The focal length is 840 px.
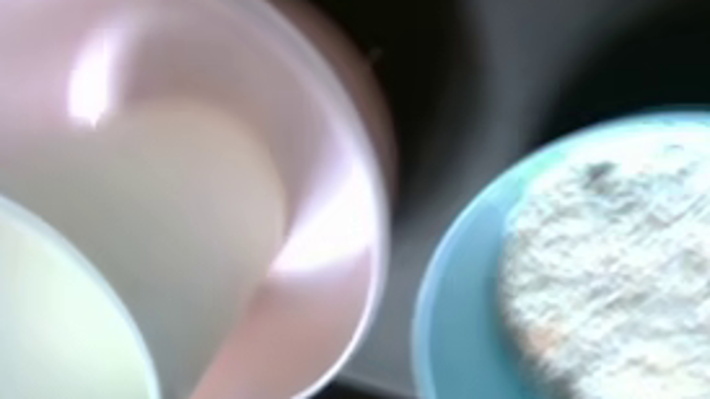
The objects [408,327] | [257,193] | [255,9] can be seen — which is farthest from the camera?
[408,327]

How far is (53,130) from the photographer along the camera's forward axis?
0.746ft

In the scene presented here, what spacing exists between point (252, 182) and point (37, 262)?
0.050m

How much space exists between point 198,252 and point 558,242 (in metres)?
0.087

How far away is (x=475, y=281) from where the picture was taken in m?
0.211

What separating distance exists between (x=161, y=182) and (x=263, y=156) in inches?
1.36

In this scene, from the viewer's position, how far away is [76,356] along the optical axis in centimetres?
20.8

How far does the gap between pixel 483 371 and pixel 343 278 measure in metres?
0.044

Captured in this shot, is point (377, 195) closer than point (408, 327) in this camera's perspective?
Yes

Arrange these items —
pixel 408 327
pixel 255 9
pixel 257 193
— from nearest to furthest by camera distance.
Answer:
pixel 255 9, pixel 257 193, pixel 408 327

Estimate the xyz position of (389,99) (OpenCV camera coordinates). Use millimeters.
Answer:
(10, -27, 227)

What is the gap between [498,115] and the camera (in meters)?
0.218

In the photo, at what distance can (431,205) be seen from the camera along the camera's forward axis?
0.769 ft

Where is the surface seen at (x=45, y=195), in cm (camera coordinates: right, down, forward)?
(-5.8, -0.1, 17.6)

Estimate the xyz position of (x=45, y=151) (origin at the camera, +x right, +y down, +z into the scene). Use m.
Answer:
(-0.064, -0.010, 0.195)

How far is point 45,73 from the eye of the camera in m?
0.219

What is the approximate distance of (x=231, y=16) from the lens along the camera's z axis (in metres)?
0.200

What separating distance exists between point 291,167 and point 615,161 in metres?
0.081

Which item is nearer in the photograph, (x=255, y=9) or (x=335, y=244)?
(x=255, y=9)

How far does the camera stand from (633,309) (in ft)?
0.695

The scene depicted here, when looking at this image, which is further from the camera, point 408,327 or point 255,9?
point 408,327

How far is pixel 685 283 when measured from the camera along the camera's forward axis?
0.207 meters
